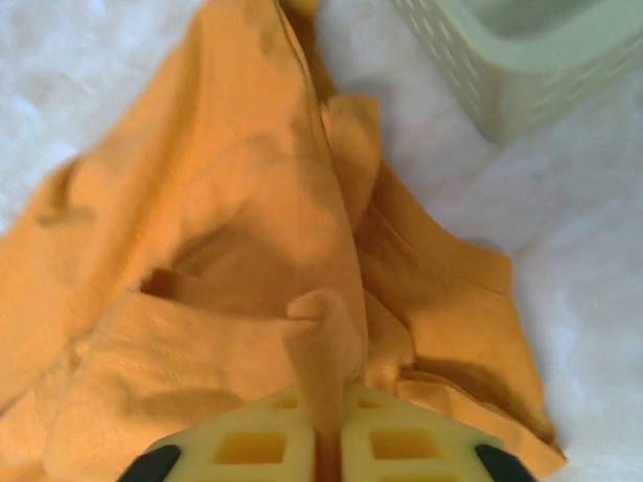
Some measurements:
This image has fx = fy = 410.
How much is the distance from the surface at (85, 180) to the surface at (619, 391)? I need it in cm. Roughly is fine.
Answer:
Roughly 25 centimeters in a straight line.
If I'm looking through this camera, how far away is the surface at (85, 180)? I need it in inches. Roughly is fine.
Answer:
About 8 inches.
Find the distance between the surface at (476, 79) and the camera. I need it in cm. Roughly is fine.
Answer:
About 13 centimeters.
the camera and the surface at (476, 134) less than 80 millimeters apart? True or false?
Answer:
false
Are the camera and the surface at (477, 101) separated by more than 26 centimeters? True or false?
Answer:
false
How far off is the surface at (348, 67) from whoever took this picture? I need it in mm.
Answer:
202 millimeters from the camera.
